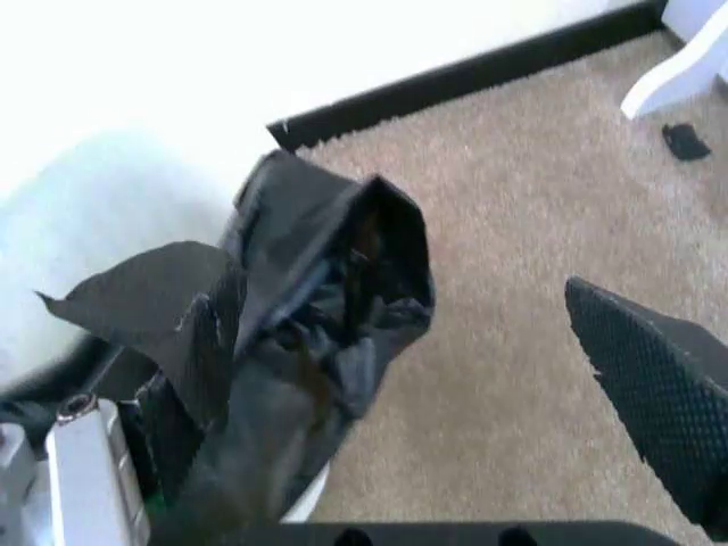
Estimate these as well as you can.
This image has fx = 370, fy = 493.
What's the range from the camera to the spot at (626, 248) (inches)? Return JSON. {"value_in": 19.2}
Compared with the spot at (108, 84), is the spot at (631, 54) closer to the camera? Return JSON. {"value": false}
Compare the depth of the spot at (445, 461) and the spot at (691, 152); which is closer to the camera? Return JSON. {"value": "spot at (445, 461)"}
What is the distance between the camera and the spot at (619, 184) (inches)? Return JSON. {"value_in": 20.9}
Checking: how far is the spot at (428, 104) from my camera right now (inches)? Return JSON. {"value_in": 25.4}
